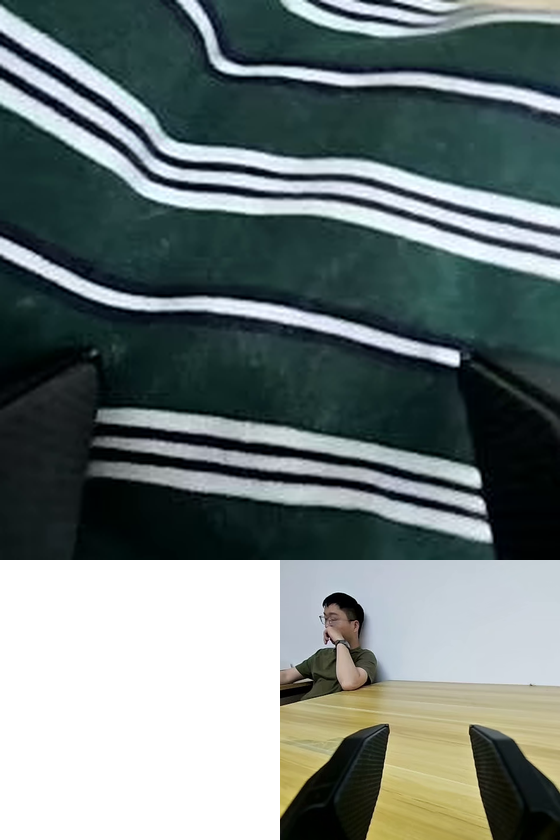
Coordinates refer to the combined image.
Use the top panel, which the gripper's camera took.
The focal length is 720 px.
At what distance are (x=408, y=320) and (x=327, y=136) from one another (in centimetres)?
3.5

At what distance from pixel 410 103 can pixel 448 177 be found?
0.049ft

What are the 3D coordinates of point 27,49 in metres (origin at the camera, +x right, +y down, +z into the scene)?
(-0.036, -0.033, 0.103)

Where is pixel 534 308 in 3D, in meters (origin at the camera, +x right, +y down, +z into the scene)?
(0.041, 0.005, 0.117)

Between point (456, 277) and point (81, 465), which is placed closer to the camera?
point (81, 465)

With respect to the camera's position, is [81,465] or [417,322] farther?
[417,322]

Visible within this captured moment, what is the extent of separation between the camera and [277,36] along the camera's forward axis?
5.19 inches

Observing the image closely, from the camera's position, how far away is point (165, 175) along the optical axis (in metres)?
0.11

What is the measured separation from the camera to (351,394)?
0.11 meters

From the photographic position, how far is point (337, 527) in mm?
102

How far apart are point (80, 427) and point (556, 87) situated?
10.1 centimetres

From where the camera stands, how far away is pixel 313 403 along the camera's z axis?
10.7 cm

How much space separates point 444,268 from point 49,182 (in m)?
0.06

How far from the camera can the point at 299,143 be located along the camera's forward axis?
0.12 metres

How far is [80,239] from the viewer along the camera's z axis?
0.10 meters

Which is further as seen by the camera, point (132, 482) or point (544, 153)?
point (544, 153)

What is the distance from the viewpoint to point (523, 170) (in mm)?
125

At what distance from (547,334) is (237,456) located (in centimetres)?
5.3

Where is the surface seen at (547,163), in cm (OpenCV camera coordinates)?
(4.6, -2.0, 12.6)

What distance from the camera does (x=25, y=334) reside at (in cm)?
9.7
